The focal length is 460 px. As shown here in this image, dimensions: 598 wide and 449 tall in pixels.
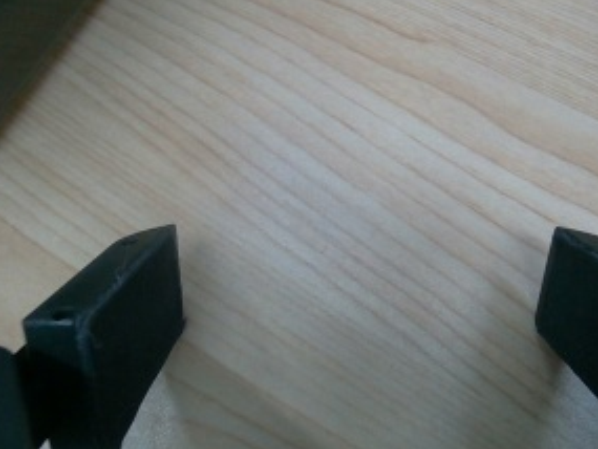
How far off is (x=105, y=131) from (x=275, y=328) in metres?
0.075

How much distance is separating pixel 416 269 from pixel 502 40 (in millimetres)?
86

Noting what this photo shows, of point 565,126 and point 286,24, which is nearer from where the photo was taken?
point 565,126

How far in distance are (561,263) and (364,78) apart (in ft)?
0.262

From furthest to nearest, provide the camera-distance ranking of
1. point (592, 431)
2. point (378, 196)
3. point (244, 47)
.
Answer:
point (244, 47)
point (378, 196)
point (592, 431)

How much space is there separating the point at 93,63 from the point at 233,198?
68 mm

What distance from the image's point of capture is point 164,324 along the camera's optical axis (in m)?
0.083

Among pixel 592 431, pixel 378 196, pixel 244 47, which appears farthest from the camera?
pixel 244 47

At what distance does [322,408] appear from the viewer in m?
0.093

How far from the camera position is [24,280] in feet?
0.357

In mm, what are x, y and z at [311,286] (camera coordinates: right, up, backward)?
(3, -14, -105)

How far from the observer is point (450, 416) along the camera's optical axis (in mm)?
91

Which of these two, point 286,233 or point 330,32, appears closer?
point 286,233

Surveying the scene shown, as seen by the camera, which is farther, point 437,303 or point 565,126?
point 565,126

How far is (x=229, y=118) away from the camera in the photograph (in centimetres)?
13.0

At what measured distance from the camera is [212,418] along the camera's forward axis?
9.2cm

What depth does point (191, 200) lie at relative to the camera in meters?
0.118

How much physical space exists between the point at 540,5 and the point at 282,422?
0.153 meters

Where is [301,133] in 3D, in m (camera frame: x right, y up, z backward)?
(0.001, 0.025, -0.127)

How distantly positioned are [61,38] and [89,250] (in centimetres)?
7.9

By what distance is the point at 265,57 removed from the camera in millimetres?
141

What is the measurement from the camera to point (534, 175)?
0.386ft

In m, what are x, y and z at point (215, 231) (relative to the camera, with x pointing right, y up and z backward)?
(-0.021, -0.002, -0.113)
